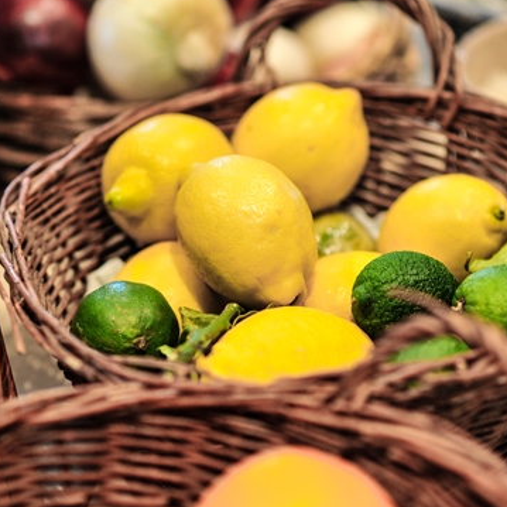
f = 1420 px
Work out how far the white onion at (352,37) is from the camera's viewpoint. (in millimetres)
Roughly 889 mm

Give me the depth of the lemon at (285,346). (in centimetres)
Roughly 60.5 cm

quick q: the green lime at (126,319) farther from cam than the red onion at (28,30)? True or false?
False

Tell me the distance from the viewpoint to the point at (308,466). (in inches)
Roughly 19.9 in

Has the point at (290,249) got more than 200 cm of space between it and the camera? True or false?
False

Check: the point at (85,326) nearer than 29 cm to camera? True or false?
False

